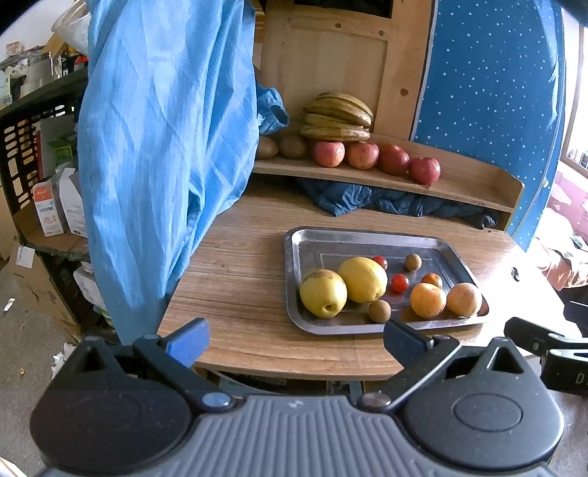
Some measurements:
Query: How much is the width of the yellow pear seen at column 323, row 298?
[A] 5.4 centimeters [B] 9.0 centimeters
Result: [A] 5.4 centimeters
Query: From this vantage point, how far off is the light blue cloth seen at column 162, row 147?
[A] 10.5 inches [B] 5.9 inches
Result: [A] 10.5 inches
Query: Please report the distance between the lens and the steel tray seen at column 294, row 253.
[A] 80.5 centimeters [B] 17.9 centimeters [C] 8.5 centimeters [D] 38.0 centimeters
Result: [D] 38.0 centimeters
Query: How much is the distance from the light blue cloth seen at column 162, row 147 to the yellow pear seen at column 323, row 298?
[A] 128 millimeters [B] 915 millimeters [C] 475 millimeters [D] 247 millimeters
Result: [D] 247 millimeters
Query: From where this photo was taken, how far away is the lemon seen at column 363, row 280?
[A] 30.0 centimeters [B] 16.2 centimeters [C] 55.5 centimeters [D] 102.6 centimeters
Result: [A] 30.0 centimeters
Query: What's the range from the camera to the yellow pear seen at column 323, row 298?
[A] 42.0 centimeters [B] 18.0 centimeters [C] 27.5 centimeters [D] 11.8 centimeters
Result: [C] 27.5 centimeters
